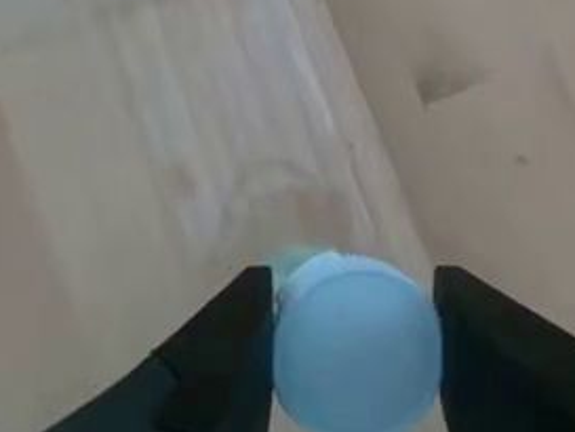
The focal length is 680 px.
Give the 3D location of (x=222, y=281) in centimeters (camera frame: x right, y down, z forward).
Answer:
(-1.7, 1.7, 18.7)

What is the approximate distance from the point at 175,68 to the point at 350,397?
0.12m

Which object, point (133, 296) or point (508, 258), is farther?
point (508, 258)

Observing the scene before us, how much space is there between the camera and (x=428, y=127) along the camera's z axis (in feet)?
0.76

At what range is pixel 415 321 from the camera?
10.1 cm

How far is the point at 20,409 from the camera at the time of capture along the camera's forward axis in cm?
18.8

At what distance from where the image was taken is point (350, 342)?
10.0cm

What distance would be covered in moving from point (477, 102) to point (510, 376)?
0.17 meters

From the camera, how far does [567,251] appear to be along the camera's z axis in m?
0.23

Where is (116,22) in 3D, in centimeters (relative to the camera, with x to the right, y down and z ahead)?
(-4.7, -5.4, 18.8)

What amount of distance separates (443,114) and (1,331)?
15.2 cm

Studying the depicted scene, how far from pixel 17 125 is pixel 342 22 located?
0.11 metres

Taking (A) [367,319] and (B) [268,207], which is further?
(B) [268,207]

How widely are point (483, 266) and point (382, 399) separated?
0.14m

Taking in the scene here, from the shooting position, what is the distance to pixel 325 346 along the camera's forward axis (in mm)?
100

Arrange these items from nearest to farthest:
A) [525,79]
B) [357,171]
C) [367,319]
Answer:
[367,319] < [357,171] < [525,79]

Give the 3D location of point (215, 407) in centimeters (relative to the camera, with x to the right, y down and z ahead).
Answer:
(-0.6, 1.7, 6.3)

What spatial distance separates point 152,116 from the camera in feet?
0.62

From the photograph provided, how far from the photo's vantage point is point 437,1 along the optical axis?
0.23 meters

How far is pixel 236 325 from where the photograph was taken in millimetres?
82

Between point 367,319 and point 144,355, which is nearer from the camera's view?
point 367,319

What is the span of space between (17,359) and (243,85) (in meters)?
0.10

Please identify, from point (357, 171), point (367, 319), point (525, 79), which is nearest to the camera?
point (367, 319)
